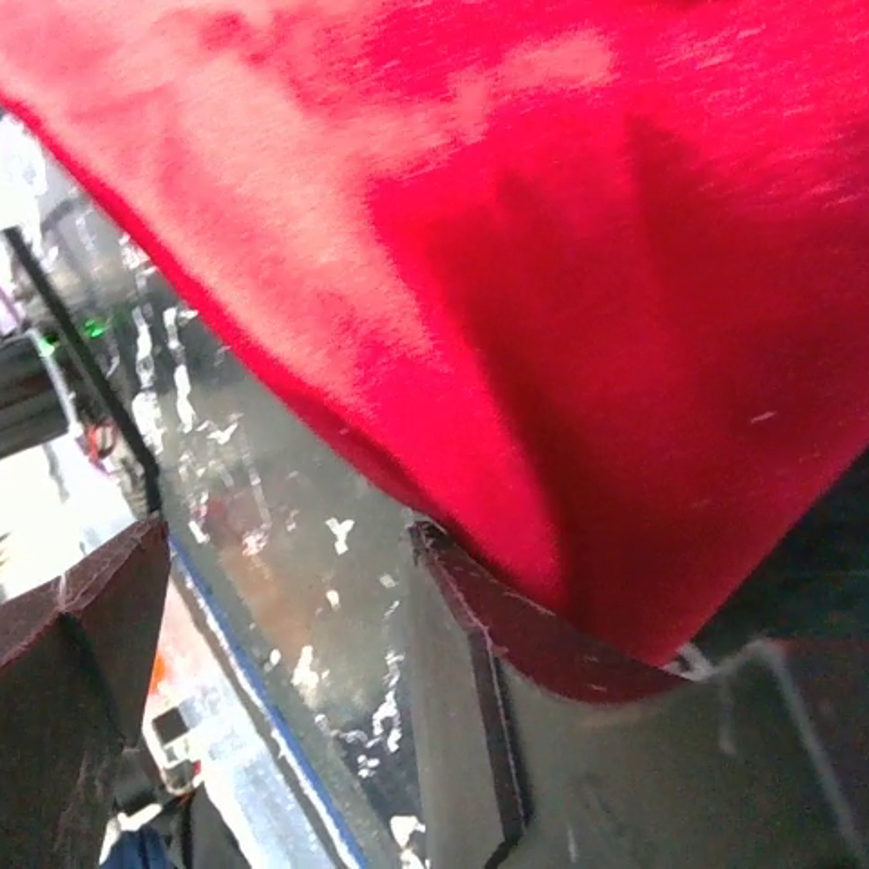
Question: How far from the tips of my gripper is the cloth seen at (596, 243), in cm? Digits only.
Answer: 8.2

